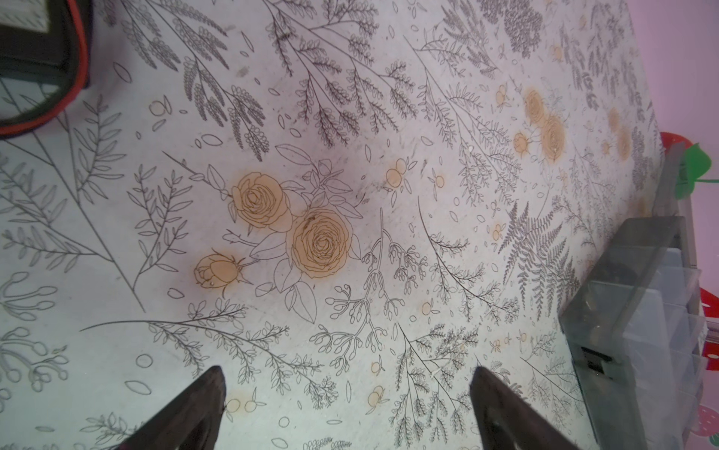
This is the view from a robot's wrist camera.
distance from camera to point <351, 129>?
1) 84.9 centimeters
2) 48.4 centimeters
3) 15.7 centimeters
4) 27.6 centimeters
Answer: 3)
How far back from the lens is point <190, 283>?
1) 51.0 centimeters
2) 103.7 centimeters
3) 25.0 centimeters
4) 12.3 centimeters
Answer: 4)
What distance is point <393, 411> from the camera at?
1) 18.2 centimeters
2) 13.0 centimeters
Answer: 1)
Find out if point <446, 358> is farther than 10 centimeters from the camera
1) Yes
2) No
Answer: 1)
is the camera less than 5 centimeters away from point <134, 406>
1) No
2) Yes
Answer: 1)
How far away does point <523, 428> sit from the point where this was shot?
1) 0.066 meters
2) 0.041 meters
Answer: 1)
